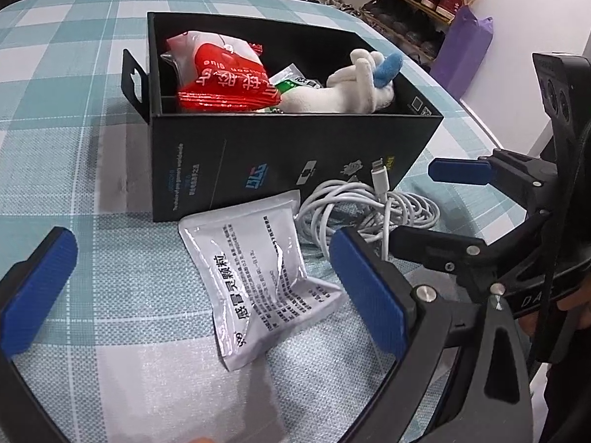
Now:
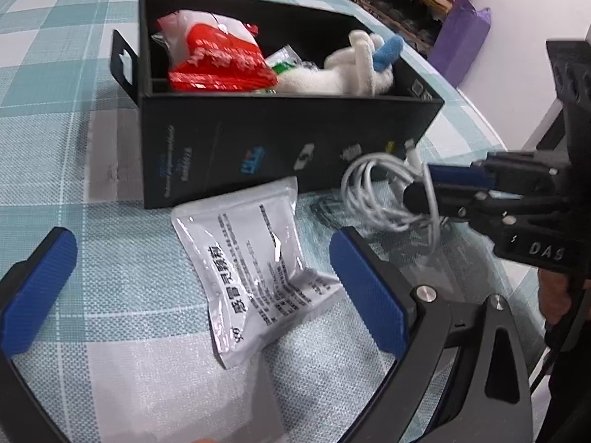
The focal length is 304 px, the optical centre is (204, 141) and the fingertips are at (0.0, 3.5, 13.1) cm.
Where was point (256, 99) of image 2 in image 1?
[260, 117]
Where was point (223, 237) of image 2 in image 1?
[229, 247]
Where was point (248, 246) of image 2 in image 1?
[252, 255]
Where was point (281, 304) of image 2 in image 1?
[282, 311]
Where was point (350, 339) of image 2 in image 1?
[349, 345]
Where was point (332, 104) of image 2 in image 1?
[334, 121]
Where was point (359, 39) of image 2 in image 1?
[360, 57]
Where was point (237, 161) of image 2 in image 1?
[242, 177]
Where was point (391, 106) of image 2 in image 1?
[391, 122]
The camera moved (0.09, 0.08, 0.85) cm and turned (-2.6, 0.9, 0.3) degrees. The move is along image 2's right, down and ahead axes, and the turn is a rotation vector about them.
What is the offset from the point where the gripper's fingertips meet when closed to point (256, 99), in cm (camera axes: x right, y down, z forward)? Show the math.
Match in image 1: (260, 117)
Lens distortion: small
Corrected for the turn = (260, 117) rotated by (2.6, -0.9, -0.3) degrees = (255, 103)
Shift in y = 103 - 99 = 4 px, too small to triangulate
Estimated depth ≈ 11.5 cm
Right of the camera = (x - centre x) * depth / focal length = (256 - 204) * 11.5 / 304 = 2.0 cm
Down from the camera = (y - centre y) * depth / focal length = (99 - 141) * 11.5 / 304 = -1.6 cm
From the fingertips = (right, down, depth) - fingertips = (2.0, -1.6, 11.5) - (0.0, 3.5, 13.1) = (2.0, -5.1, -1.6) cm
Between the fingers? no
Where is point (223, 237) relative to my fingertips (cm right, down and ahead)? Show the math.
Match in image 1: (229, 247)
Lens distortion: small
Corrected for the turn = (229, 247) rotated by (2.6, -0.9, -0.3) degrees = (224, 232)
Shift in y = 232 - 237 = -5 px, too small to triangulate
Estimated depth ≈ 14.4 cm
Right of the camera ≈ 1.0 cm
Down from the camera ≈ 4.7 cm
From the fingertips = (right, down, depth) - fingertips = (1.0, 4.7, 14.4) - (0.0, 3.5, 13.1) = (1.0, 1.2, 1.3) cm
Between the fingers? maybe
